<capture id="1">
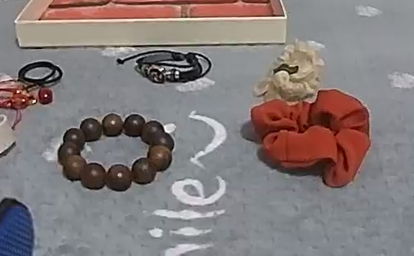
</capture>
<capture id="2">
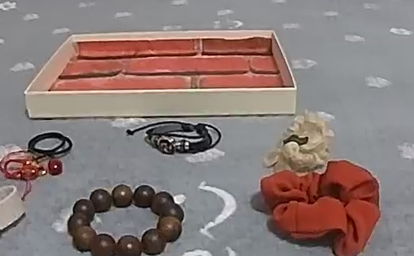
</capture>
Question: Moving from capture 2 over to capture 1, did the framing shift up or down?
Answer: Down

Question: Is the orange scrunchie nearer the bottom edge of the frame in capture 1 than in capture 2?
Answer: No

